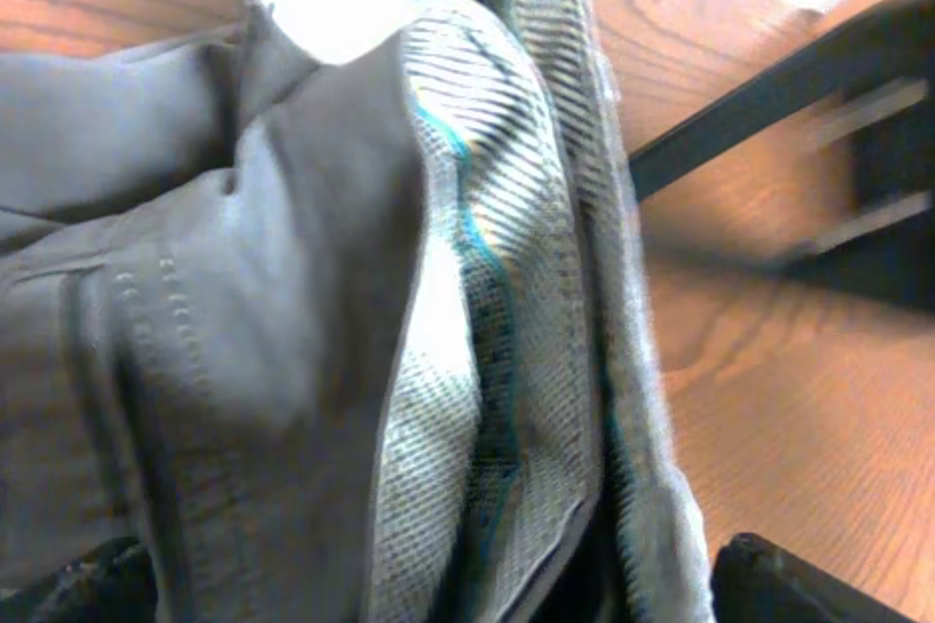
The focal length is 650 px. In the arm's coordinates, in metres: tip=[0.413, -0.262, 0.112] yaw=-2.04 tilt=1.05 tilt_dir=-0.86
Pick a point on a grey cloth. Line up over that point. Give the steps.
Grey cloth: pixel (221, 293)
Where the gripper would land: (209, 616)
Error right in the image ≈ -0.021 m
Error up in the image ≈ 0.080 m
Image right, in the arm's axes = (cos(yaw), sin(yaw)) = (cos(-2.04), sin(-2.04)) = (-0.452, -0.892)
Image up, in the arm's axes = (-sin(yaw), cos(yaw)) = (0.892, -0.452)
Move = error right × image right + error up × image up = -0.021 × (-0.452, -0.892) + 0.080 × (0.892, -0.452) = (0.081, -0.017) m
Target = tip + move = (0.413, -0.262) + (0.081, -0.017) = (0.494, -0.279) m
Distance to move = √(0.081² + (-0.017)²) = 0.083 m
Lined up to begin with (within 0.02 m)? 0.083 ≥ 0.02, so no
